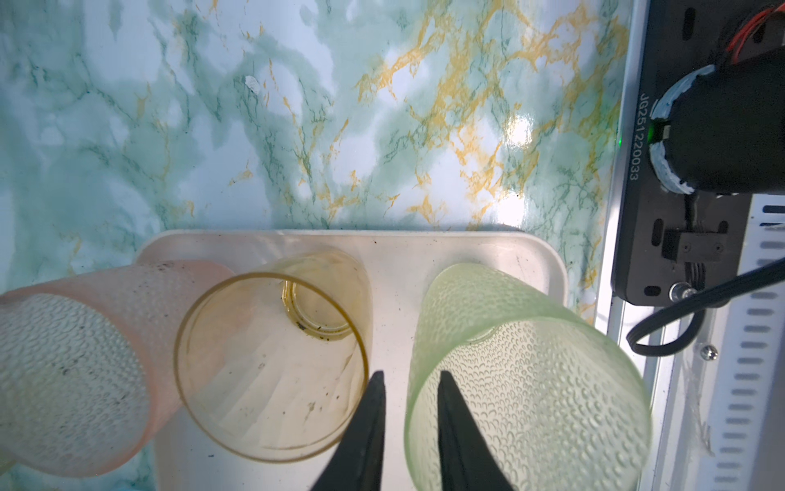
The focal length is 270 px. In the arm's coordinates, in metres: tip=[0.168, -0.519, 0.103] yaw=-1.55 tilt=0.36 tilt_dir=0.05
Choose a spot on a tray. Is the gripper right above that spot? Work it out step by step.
Tray: pixel (404, 258)
Where the gripper would land: (407, 386)
Gap right in the picture ≈ -0.002 m
Gap up in the picture ≈ 0.024 m
Picture right, in the arm's axes = (cos(yaw), sin(yaw)) = (cos(-1.55), sin(-1.55)) = (0.021, -1.000)
Picture up, in the arm's axes = (-sin(yaw), cos(yaw)) = (1.000, 0.021)
Move = gap right * picture right + gap up * picture up = -0.002 * (0.021, -1.000) + 0.024 * (1.000, 0.021) = (0.024, 0.003) m
Goal = tip + move = (0.168, -0.519) + (0.024, 0.003) = (0.192, -0.516) m
Length of the move = sqrt(0.024^2 + 0.003^2) = 0.024 m
Lined up (within 0.02 m)? 0.024 >= 0.02, so no
